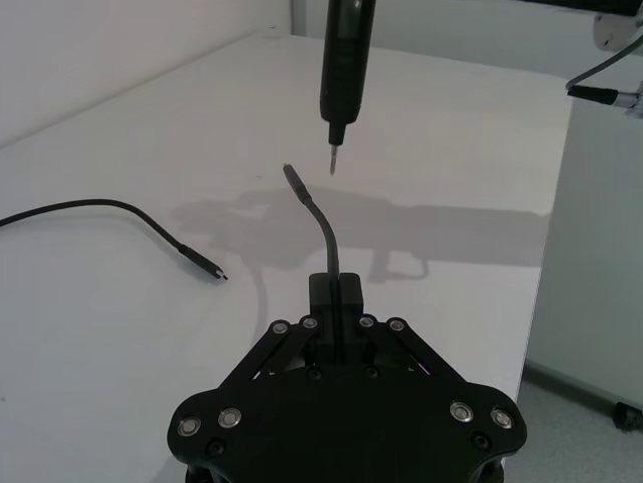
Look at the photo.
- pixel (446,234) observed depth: 30.5 cm
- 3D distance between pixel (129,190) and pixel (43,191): 7.5 cm
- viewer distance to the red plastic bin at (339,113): not in view
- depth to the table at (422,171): 37.2 cm
